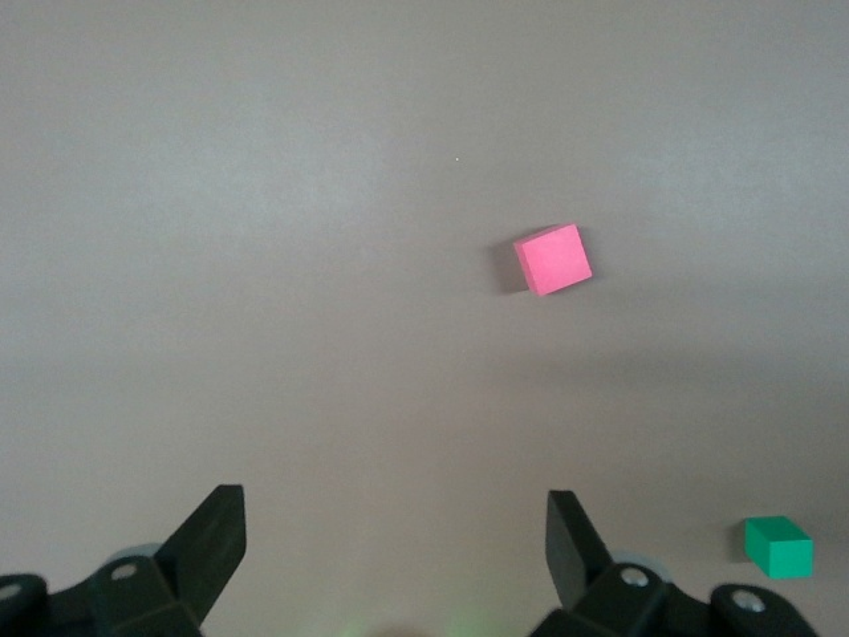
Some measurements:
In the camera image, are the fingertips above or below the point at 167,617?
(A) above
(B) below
A

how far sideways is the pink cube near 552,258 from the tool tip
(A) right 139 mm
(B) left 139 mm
A

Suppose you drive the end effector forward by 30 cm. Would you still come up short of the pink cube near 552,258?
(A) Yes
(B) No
A

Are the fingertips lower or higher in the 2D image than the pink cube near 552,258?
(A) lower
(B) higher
A

